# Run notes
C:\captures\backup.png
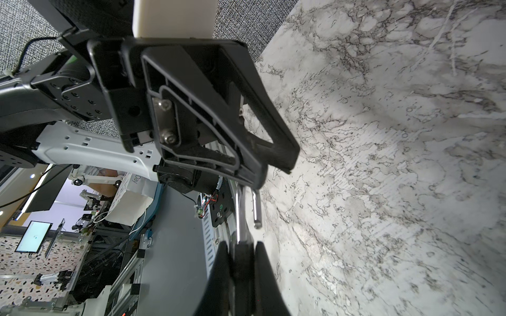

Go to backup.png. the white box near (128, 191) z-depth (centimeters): 70.1
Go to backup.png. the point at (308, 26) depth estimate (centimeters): 41.5
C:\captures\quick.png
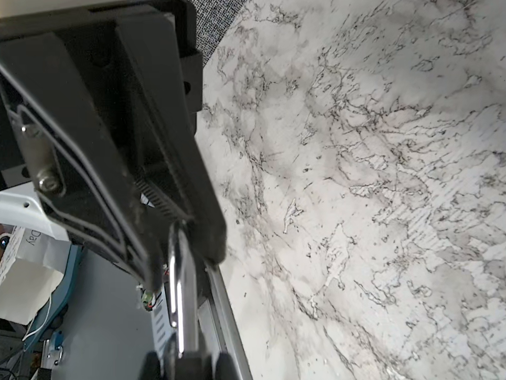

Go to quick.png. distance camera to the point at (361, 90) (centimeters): 32.2
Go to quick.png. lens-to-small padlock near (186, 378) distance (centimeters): 7.8
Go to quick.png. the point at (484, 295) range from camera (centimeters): 21.2
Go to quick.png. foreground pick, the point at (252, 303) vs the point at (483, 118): point at (483, 118)
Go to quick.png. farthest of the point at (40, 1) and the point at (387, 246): point at (387, 246)
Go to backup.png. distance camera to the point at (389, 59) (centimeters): 24.4
